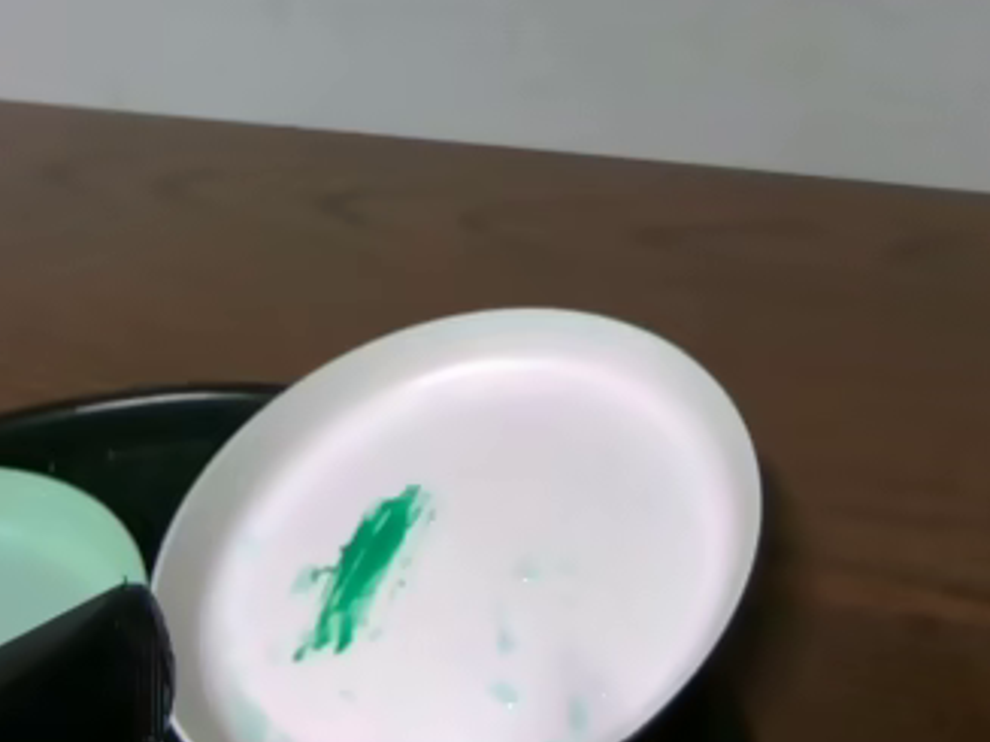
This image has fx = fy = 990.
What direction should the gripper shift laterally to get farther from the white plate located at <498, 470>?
right

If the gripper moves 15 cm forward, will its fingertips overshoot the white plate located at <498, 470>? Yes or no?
no

